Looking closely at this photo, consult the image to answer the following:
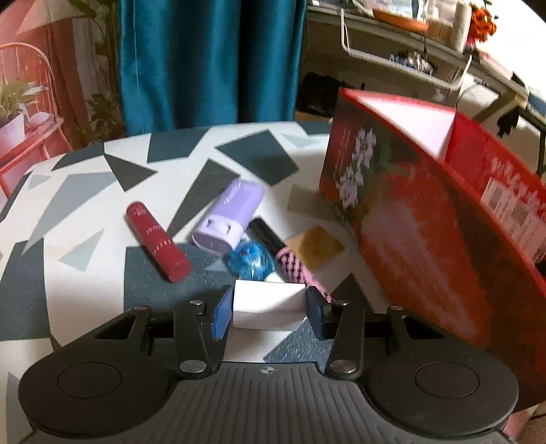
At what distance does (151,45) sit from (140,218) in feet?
0.900

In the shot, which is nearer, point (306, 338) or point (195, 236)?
point (306, 338)

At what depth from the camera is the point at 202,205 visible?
0.860 ft

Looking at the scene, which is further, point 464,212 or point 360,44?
point 360,44

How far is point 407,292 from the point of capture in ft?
0.568

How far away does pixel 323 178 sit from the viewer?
28.0cm

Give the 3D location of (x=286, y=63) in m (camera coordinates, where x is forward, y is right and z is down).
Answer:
(0.397, 0.033, -0.309)

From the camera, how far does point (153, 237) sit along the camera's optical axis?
0.660 ft

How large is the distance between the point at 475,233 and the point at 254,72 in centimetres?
41.6

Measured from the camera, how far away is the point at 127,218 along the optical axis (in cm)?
24.0

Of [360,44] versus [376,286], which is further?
[360,44]

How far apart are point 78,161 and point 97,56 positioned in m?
0.648

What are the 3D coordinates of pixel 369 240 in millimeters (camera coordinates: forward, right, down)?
(216, 90, 8)

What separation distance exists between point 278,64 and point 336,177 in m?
0.280

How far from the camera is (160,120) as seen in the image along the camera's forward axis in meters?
0.387

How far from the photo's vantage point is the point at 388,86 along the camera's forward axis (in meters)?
0.887

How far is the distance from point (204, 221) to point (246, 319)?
4.31 inches

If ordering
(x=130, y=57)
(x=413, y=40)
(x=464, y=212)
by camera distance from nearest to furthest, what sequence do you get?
1. (x=464, y=212)
2. (x=130, y=57)
3. (x=413, y=40)

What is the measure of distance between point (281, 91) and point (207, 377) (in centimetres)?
48.0

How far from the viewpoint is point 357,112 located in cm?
19.5

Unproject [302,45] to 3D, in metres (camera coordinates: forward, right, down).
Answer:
(0.488, 0.080, -0.443)

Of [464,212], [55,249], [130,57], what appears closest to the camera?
[464,212]

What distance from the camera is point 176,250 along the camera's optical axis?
19.7cm
